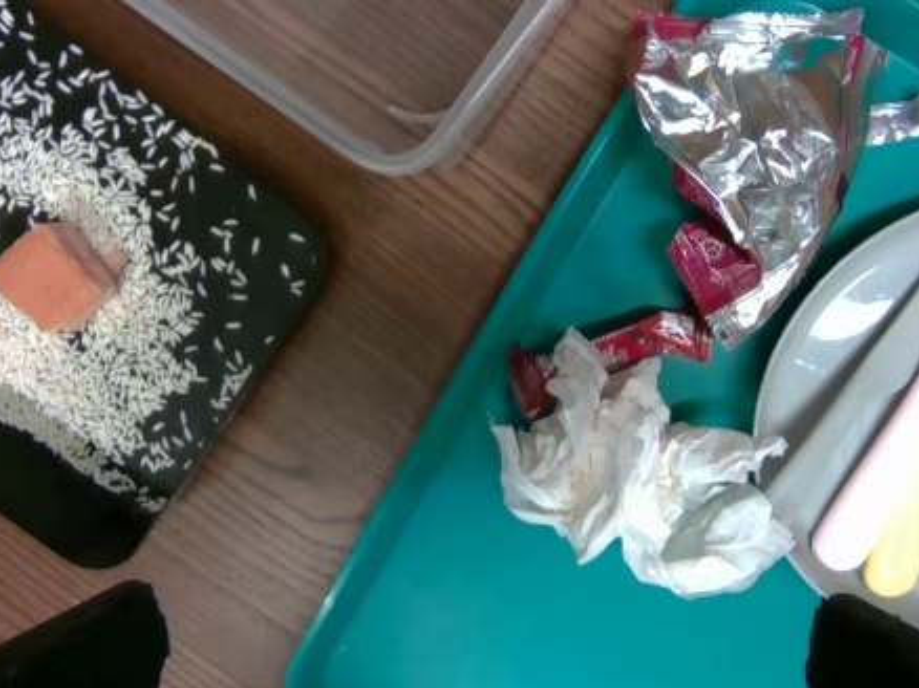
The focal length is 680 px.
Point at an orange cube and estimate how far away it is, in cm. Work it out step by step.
Location: (51, 273)
Opposite edges: (20, 312), (89, 244)
Size in the image = sqrt((89 - 20)^2 + (312 - 244)^2) = 97 px
Real size ≈ 4.0 cm
Depth = focal length * real size / size in the image = 680 * 4.0 / 97 = 28.0 cm
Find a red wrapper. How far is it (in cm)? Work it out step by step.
Location: (718, 269)
Opposite edges: (692, 224), (735, 298)
Size in the image = sqrt((735 - 692)^2 + (298 - 224)^2) = 86 px
Real size ≈ 3.1 cm
Depth = focal length * real size / size in the image = 680 * 3.1 / 86 = 24.5 cm
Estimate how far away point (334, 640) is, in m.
0.33
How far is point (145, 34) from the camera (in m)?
0.29
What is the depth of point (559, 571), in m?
0.31
